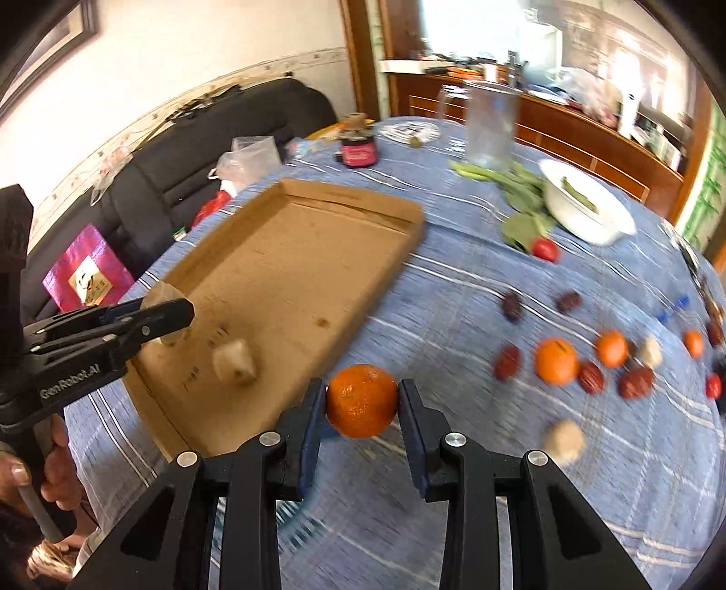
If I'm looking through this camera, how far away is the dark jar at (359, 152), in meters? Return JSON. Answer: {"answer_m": 0.376}
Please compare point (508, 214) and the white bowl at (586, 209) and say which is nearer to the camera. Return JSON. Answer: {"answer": "white bowl at (586, 209)"}
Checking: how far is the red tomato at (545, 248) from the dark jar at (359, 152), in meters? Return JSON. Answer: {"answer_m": 0.298}
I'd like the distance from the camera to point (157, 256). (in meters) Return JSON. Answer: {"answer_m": 0.841}
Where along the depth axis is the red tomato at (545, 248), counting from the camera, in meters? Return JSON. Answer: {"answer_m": 0.228}
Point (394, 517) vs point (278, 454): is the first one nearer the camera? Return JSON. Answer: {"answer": false}
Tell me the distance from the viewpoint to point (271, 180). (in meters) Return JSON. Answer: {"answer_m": 0.393}
